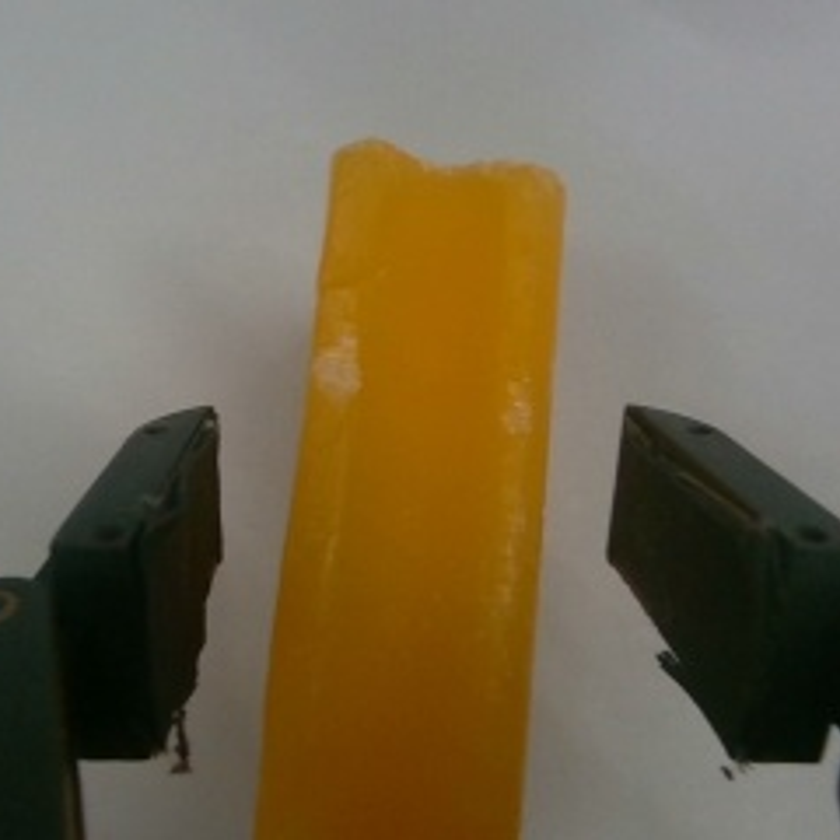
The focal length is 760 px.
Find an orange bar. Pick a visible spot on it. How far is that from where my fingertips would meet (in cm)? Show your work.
Where the fingertips would meet: pixel (412, 463), depth ≈ 11.2 cm
Orange bar: pixel (400, 649), depth ≈ 8.0 cm
Ahead = object depth − fingertip depth = 8.0 − 11.2 = -3.2 cm
Right of the fingertips ≈ -0.4 cm
Down from the fingertips ≈ 1.8 cm
Straight-line distance = √(ahead² + right² + down²) = √((-3.2)² + (-0.4)² + 1.8²) = 3.7 cm
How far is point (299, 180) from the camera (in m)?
0.16
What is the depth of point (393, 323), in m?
0.08
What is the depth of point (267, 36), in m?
0.16
